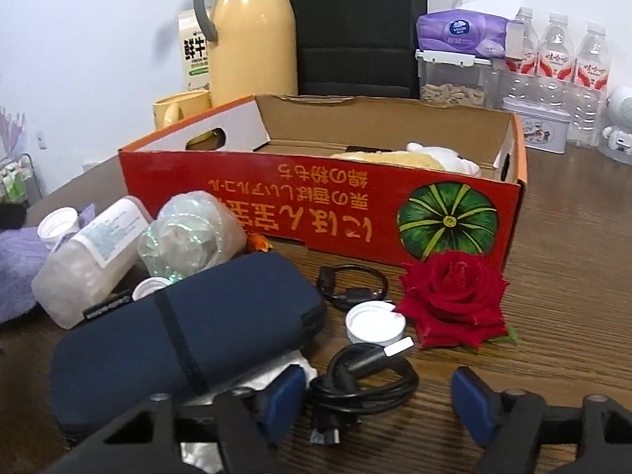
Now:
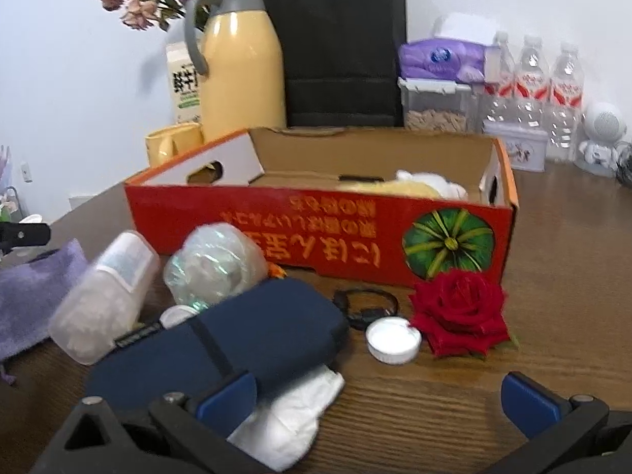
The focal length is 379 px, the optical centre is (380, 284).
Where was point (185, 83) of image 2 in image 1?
[196, 50]
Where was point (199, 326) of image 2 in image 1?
[164, 301]
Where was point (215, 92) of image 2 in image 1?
[224, 59]
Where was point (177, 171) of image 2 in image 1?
[175, 138]
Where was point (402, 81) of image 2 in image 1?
[419, 52]
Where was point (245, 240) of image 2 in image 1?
[222, 209]
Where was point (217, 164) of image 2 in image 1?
[219, 131]
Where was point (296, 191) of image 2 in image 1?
[286, 159]
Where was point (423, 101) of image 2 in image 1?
[441, 74]
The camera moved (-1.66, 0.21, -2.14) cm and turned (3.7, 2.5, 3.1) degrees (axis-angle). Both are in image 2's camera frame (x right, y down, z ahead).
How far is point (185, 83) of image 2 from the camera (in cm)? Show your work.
Same point in image 1: (196, 50)
Lens distortion: too large to triangulate
Depth by eye ≈ 54.6 cm
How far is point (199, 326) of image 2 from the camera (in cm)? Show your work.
Same point in image 1: (164, 301)
Lens distortion: too large to triangulate
Depth by eye ≈ 16.9 cm
